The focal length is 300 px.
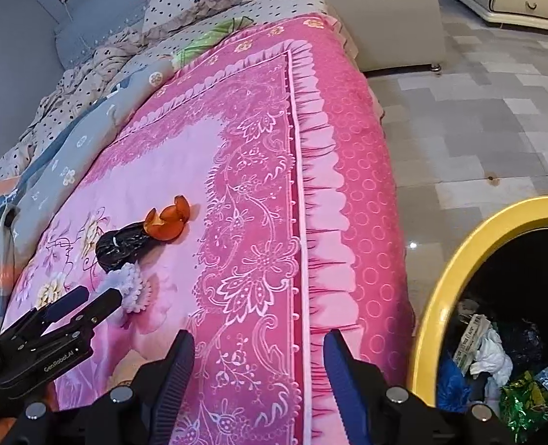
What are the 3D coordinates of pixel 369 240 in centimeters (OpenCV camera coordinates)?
(8.8, 1.6, 27.0)

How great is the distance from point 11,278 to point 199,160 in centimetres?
61.1

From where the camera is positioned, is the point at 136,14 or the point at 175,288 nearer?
the point at 175,288

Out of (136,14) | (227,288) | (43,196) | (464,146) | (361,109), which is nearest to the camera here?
(227,288)

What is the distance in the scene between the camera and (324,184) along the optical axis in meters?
0.319

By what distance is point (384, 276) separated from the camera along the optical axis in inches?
9.88

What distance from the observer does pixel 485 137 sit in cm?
82.8

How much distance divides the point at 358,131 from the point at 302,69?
7.00 inches

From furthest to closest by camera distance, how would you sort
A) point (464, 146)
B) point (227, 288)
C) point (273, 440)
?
point (464, 146), point (227, 288), point (273, 440)

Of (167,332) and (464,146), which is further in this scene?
(464,146)

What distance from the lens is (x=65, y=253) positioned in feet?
1.682

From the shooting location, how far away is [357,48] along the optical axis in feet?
3.459

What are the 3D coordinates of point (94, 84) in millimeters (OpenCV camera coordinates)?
(-952, -786, 1312)

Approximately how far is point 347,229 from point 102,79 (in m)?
1.649

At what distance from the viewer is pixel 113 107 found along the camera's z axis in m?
0.719

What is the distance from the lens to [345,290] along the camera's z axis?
24.3 centimetres

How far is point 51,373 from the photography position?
147 mm

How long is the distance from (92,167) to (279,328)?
68.3 centimetres

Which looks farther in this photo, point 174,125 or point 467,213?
point 467,213

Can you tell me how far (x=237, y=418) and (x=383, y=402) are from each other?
7.05 inches

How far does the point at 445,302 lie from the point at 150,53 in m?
1.602

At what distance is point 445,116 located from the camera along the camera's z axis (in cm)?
93.3

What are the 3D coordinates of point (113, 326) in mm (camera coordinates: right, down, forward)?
(-207, 130, 335)
